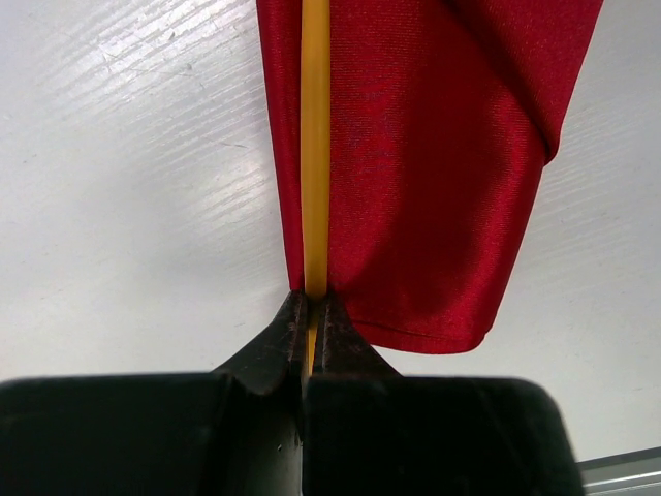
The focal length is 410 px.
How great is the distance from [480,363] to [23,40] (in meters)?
0.220

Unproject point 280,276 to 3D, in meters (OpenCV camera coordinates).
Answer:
(-0.022, 0.009, 0.170)

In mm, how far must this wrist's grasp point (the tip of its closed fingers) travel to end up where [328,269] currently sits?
12

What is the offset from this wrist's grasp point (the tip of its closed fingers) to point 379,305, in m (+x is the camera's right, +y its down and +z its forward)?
(0.024, 0.004, 0.006)

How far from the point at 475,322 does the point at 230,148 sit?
0.112m

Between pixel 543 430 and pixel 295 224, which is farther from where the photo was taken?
pixel 295 224

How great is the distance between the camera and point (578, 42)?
0.369ft

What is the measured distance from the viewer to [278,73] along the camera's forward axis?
0.377 ft

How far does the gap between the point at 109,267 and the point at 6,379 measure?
4.49 inches

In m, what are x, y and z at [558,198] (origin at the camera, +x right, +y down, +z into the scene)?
(0.082, -0.020, 0.146)

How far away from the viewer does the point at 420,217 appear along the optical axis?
13.9 cm

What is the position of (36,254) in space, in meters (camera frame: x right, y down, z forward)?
(-0.122, 0.000, 0.164)

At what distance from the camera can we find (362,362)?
8.2 centimetres

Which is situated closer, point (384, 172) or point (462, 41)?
point (462, 41)

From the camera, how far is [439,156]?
0.129 m

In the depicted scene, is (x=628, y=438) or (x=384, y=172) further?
(x=628, y=438)

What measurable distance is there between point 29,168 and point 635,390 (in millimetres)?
301

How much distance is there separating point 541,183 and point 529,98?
1.41 inches

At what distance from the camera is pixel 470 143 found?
0.126 metres

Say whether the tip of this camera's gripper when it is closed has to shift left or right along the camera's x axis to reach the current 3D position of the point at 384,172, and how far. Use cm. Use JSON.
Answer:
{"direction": "right", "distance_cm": 2.3}

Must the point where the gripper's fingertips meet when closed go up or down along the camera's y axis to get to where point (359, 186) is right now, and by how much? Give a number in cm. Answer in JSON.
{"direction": "up", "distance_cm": 3.9}

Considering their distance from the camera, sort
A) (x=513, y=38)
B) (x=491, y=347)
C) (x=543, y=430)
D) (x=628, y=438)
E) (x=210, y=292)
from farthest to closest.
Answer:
1. (x=628, y=438)
2. (x=491, y=347)
3. (x=210, y=292)
4. (x=513, y=38)
5. (x=543, y=430)

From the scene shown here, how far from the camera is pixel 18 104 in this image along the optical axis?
12.7 cm

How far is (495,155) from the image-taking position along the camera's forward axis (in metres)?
0.127

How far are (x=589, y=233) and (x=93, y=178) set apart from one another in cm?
18.6

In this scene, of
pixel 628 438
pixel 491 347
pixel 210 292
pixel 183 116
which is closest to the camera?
pixel 183 116

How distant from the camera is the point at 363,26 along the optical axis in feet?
0.358
